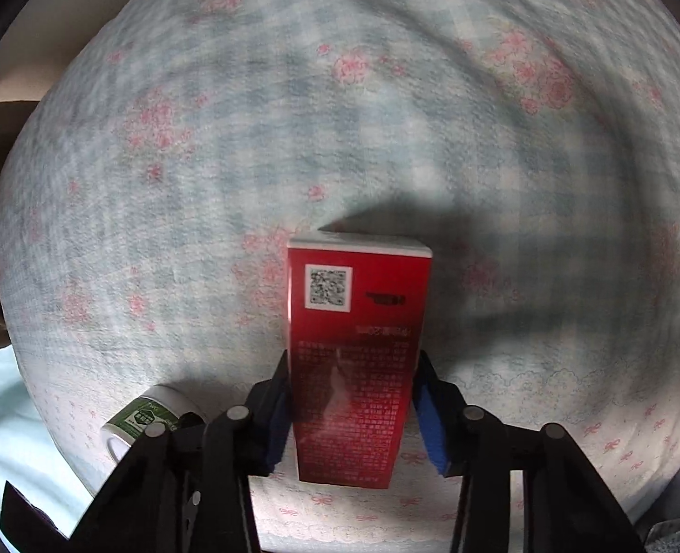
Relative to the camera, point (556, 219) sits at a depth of 0.09 meters.
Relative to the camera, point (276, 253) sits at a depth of 0.12 meters.
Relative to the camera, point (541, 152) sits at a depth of 0.09 meters.
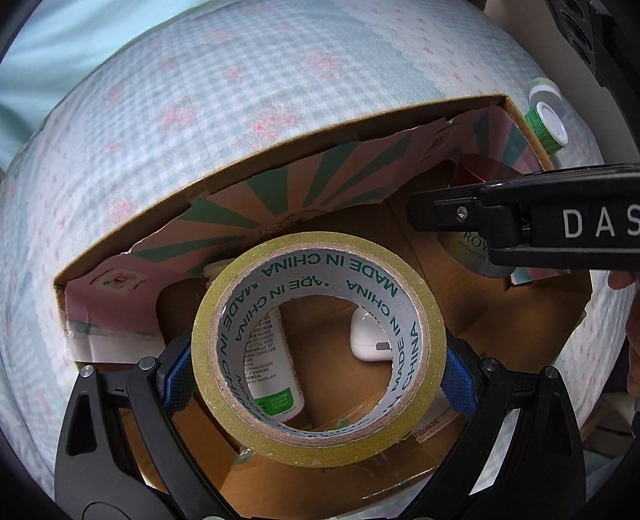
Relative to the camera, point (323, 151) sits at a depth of 0.10 meters.
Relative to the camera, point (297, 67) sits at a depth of 0.22 meters.
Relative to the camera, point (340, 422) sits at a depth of 0.14 meters.
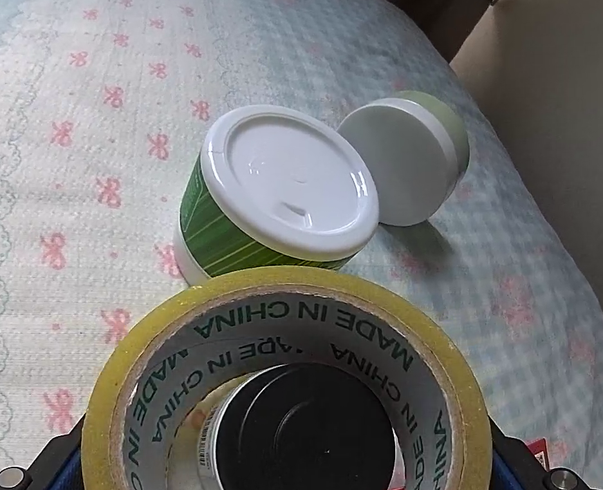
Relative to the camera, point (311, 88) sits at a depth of 0.26 meters.
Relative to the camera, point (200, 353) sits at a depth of 0.10 meters.
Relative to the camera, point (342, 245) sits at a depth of 0.13 meters.
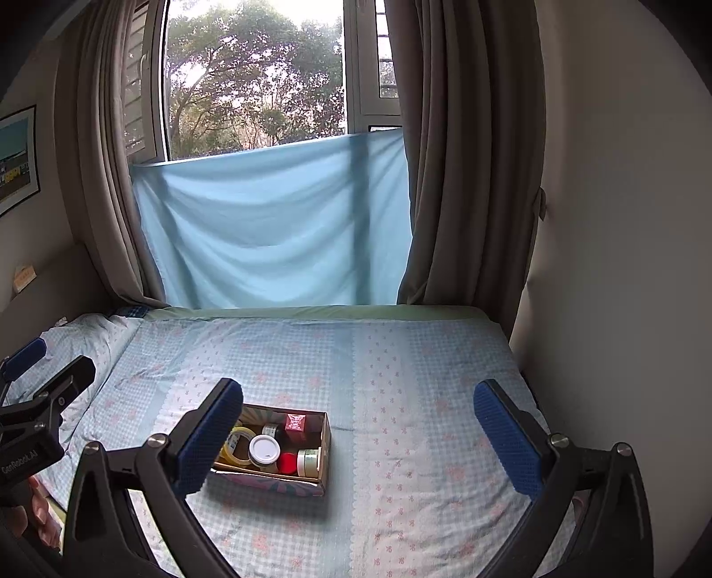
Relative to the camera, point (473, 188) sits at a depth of 0.77 meters.
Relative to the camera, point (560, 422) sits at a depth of 0.63 meters.
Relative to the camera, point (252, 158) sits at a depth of 0.92 meters.
